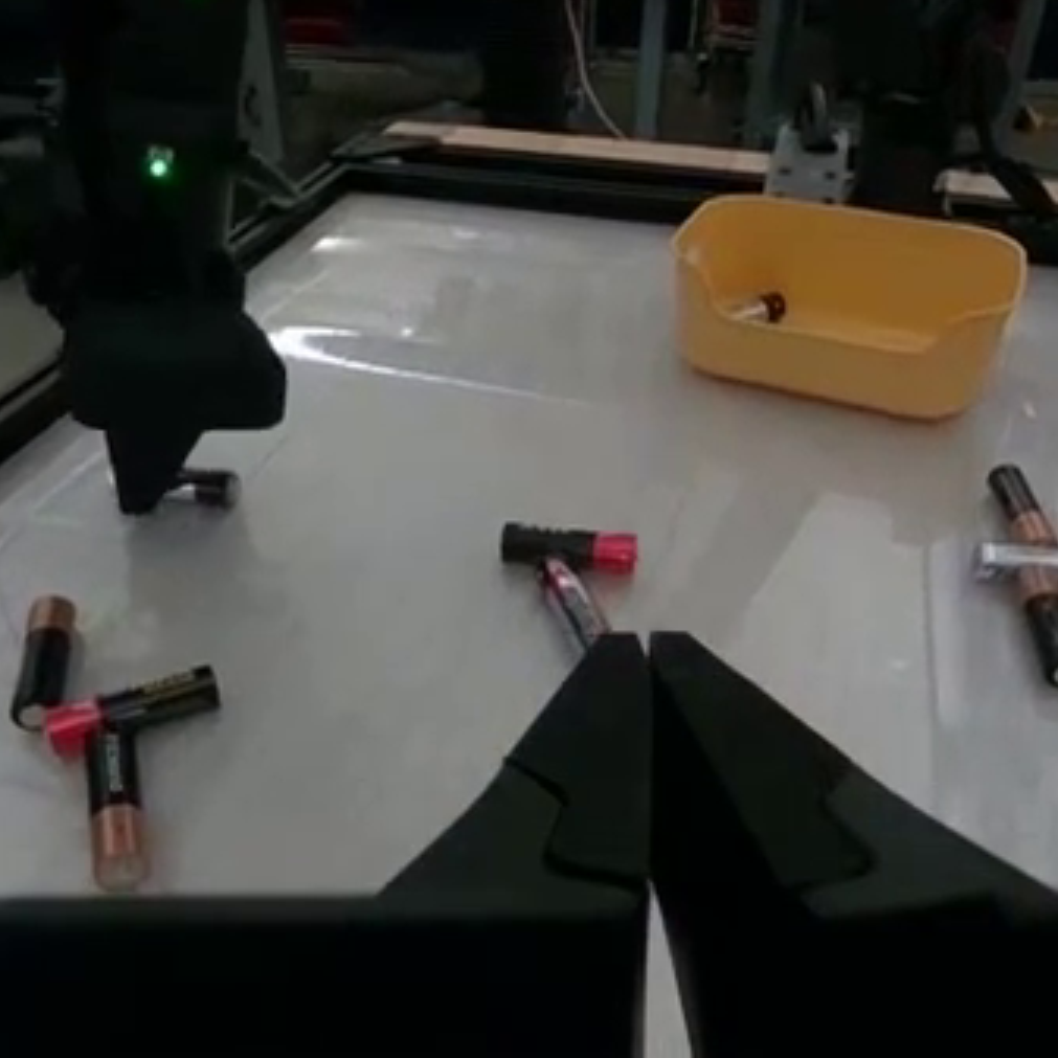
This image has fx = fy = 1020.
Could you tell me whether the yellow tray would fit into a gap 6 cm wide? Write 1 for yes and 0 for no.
0
